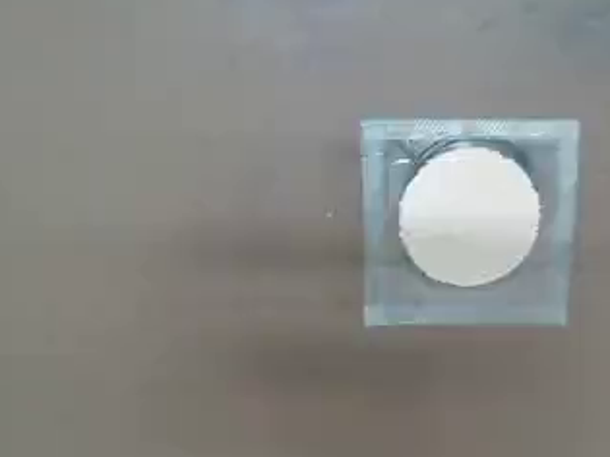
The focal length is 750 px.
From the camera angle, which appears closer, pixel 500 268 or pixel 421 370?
pixel 500 268

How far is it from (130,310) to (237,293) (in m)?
0.085

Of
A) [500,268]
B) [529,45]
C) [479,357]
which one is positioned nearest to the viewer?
[500,268]

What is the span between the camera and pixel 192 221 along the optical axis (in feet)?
1.907

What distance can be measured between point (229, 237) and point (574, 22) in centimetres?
30.1

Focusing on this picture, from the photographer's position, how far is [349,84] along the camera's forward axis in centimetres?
55.6

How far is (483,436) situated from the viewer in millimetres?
600

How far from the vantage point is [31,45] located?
0.565 metres

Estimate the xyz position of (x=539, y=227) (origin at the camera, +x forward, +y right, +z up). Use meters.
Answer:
(0.442, 0.141, 0.000)

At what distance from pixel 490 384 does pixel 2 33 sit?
0.455 metres

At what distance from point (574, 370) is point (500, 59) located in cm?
25.3

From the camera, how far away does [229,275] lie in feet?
1.926

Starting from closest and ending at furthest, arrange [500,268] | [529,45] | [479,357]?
[500,268] < [529,45] < [479,357]

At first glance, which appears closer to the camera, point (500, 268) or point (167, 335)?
point (500, 268)

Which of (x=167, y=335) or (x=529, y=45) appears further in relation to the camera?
(x=167, y=335)

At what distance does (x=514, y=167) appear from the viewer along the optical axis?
1.417 ft

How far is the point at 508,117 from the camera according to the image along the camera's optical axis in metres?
0.553

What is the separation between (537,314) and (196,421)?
0.980 feet

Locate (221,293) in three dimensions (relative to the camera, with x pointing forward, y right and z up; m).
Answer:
(0.590, -0.064, -0.051)

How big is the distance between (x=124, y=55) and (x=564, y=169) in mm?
324

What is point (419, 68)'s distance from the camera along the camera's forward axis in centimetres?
55.1

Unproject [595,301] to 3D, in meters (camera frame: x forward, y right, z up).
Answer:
(0.574, 0.230, -0.057)

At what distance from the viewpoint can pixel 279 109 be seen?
1.845 feet
